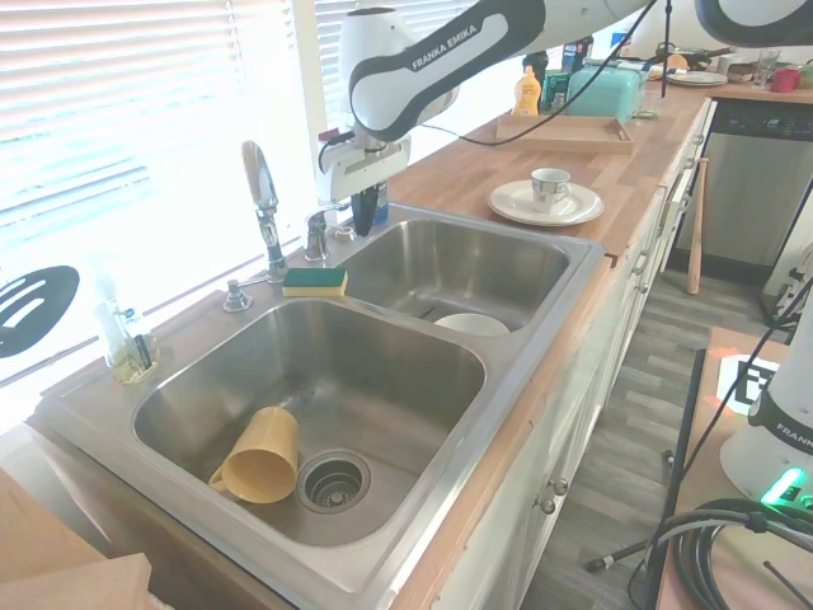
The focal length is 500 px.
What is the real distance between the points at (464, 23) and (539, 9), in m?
0.077
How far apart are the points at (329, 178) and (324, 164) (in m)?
0.021
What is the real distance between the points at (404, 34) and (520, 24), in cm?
20.5
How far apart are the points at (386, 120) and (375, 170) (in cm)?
20.9
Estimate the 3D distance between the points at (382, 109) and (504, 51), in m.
0.154
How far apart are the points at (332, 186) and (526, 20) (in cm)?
35.2
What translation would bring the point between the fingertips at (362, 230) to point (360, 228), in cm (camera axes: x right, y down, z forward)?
-0.3, -0.2, -1.4
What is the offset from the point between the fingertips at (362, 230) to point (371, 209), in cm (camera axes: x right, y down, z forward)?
1.8, -3.3, -2.8
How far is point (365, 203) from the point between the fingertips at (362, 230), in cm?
6.3
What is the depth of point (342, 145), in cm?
74.7
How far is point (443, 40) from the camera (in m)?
0.543
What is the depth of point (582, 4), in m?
0.505
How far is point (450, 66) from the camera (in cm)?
55.4
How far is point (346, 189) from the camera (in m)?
0.777
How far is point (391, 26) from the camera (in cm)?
65.9
